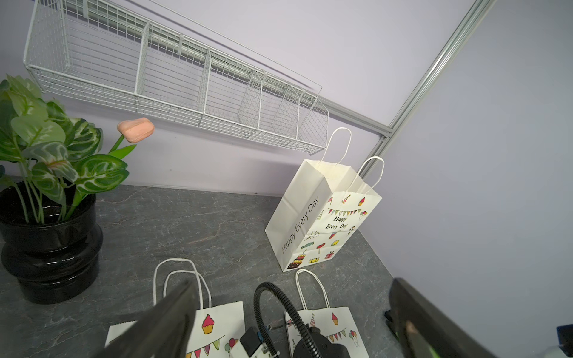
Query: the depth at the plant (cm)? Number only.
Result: 21.9
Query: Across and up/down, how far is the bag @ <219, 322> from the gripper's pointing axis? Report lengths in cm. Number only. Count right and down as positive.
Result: (-12.8, 30.7)
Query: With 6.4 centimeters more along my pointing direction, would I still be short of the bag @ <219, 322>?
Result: yes
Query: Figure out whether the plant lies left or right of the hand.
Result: left
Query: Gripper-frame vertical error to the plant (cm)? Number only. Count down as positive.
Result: -1.9
